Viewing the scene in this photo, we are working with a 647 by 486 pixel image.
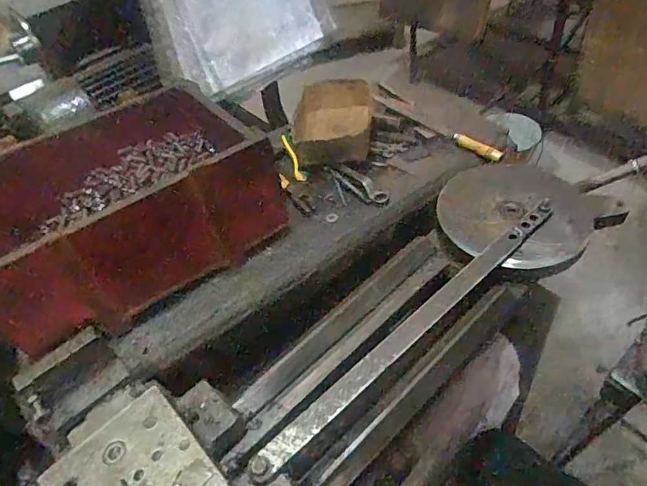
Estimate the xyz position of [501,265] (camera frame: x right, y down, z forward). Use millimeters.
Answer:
(208, 26, 551)

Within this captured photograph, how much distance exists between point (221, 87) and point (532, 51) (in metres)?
0.554

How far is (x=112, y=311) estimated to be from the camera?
60.8cm

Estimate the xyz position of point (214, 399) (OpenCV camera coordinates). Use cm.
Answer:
(-11.1, 15.9, 49.5)

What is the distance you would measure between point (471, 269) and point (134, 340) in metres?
0.411

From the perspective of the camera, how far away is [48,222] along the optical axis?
70.8 centimetres

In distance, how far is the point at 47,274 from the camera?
1.961 ft

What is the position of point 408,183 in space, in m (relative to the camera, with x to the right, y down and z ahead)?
(0.130, -0.091, 0.718)

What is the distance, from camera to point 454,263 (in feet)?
1.980

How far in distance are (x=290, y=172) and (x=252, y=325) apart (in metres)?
0.263

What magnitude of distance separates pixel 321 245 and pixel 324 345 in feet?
0.560

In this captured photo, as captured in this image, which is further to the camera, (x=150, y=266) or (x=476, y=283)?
(x=150, y=266)

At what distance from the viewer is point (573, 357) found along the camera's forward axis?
141.4 cm

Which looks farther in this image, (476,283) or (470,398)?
(470,398)

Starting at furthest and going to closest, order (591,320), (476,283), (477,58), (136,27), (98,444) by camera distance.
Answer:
(591,320), (477,58), (136,27), (476,283), (98,444)

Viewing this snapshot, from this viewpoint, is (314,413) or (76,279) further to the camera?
(76,279)

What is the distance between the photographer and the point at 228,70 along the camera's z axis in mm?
794

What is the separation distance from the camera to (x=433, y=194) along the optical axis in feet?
2.298

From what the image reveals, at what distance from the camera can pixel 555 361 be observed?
1.422 meters

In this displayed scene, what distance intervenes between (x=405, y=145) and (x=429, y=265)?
271mm

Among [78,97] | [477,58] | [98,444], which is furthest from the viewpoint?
[477,58]

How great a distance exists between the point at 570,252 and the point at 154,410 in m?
0.477

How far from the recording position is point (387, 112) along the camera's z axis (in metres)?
0.841
